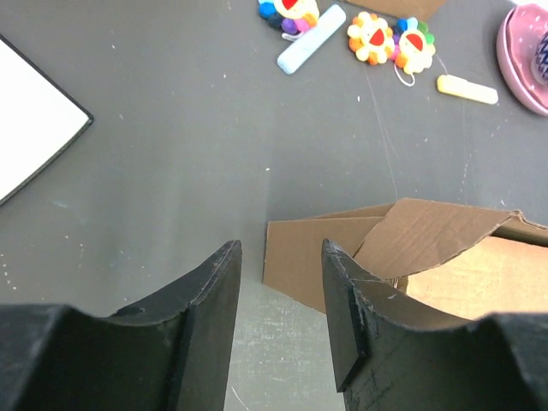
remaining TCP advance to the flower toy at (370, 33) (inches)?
Still 13.8 in.

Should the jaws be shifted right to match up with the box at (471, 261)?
yes

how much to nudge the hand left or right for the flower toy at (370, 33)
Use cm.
11.0 cm to the right to line up with the flower toy at (370, 33).

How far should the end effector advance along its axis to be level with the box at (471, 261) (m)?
0.009 m along the approach axis.

